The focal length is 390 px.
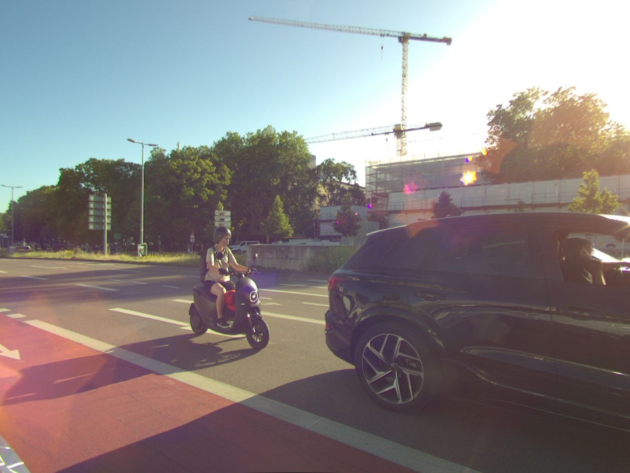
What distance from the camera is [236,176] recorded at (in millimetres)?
78585

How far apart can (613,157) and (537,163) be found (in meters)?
7.72

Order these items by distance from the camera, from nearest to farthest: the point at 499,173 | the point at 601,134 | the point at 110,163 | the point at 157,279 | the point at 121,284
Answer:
the point at 121,284, the point at 157,279, the point at 601,134, the point at 499,173, the point at 110,163

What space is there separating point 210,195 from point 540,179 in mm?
46127

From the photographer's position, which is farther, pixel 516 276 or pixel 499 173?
pixel 499 173

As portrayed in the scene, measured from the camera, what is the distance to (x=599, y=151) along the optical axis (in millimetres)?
55127

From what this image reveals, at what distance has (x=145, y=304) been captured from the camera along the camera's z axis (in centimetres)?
926

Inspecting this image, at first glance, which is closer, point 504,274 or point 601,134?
point 504,274

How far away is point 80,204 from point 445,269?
3470 inches

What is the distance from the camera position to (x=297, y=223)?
77.7m

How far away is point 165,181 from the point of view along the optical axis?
65.7 m

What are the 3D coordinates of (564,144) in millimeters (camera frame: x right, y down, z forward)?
(29779, -10734, 48778)

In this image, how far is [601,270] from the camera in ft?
11.1

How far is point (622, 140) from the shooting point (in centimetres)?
4866

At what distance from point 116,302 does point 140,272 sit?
967 cm

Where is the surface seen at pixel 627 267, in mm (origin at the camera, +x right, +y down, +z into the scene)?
(2829, 274, 3730)

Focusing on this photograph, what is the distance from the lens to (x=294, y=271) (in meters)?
16.8

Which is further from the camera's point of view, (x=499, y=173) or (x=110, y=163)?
(x=110, y=163)

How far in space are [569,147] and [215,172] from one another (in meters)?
52.3

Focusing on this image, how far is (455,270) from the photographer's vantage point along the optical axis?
3.25 m

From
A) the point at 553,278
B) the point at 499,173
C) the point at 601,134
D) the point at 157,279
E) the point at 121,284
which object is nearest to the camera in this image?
the point at 553,278

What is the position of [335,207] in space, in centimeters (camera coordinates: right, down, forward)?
(355, -527, 7258)

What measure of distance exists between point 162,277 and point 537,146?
1985 inches
